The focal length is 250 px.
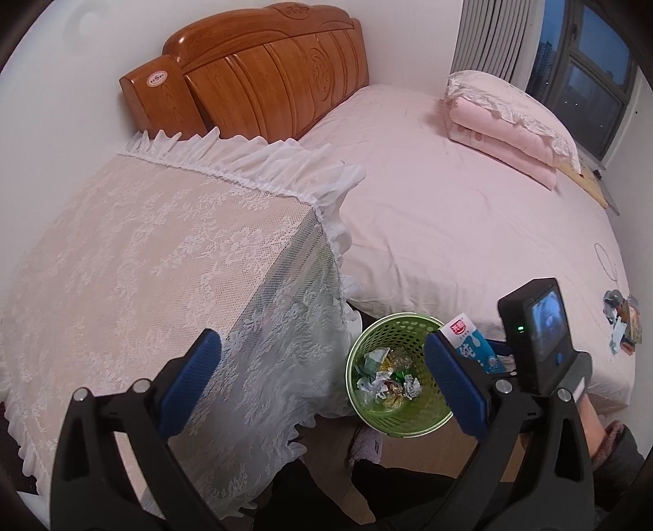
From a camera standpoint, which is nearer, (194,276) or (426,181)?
(194,276)

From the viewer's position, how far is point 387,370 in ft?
2.083

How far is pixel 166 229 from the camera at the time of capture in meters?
0.279

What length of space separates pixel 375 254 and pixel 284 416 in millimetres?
459

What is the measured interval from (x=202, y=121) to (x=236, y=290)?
55.7 cm

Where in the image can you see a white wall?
(73, 69)

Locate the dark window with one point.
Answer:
(587, 53)

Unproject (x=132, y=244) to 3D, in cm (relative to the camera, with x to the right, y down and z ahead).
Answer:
(-25.9, -2.9, 27.1)

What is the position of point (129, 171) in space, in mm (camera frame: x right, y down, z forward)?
(-399, -196, 380)

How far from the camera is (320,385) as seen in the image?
510mm

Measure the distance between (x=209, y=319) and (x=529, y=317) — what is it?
267 mm

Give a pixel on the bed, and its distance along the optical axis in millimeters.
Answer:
[449,212], 706 millimeters

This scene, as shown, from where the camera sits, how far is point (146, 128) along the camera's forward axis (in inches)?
16.88

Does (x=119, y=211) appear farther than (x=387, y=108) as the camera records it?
No

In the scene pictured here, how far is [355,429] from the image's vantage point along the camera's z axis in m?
0.824

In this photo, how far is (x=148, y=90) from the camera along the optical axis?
1.178 feet

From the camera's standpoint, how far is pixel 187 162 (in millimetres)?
353

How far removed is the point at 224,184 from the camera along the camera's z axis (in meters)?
0.315

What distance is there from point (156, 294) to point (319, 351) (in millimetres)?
313

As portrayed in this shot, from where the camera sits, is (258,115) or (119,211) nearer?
(119,211)

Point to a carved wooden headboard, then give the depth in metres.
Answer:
(261, 69), 0.596 metres
